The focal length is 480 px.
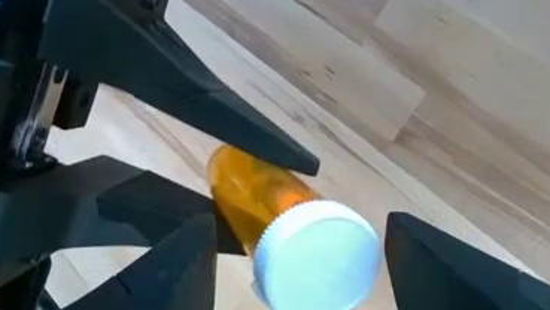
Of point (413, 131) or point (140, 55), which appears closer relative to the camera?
point (140, 55)

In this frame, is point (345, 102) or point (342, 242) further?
point (345, 102)

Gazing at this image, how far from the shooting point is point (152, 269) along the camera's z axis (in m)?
0.08

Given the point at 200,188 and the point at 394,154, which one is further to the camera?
the point at 200,188

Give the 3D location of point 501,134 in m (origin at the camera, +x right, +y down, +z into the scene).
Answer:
(0.118, -0.011, 0.254)

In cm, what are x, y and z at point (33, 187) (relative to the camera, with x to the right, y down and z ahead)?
(-6.5, 0.9, 12.7)

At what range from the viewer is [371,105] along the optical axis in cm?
28.7

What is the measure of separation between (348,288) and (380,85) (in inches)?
7.57

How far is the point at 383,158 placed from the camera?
28.6 cm

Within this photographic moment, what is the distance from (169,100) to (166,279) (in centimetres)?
6.2

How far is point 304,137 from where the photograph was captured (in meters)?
0.31

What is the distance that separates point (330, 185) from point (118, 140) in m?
0.19

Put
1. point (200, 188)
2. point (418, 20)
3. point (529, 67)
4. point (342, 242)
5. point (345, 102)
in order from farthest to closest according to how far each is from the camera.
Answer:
point (200, 188) > point (345, 102) > point (418, 20) > point (529, 67) > point (342, 242)

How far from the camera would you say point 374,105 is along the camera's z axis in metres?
0.29

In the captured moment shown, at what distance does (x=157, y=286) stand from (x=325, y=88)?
243 millimetres

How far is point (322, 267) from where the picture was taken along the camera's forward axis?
10.7cm

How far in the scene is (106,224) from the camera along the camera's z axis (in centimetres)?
13.8

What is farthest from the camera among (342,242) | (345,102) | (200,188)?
(200,188)

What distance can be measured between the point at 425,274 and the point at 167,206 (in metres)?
0.08

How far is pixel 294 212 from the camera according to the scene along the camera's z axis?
0.11m

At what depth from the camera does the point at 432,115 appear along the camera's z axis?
0.27 metres

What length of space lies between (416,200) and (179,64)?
0.20 metres

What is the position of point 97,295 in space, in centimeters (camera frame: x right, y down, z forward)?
(-2.5, 2.0, 6.7)
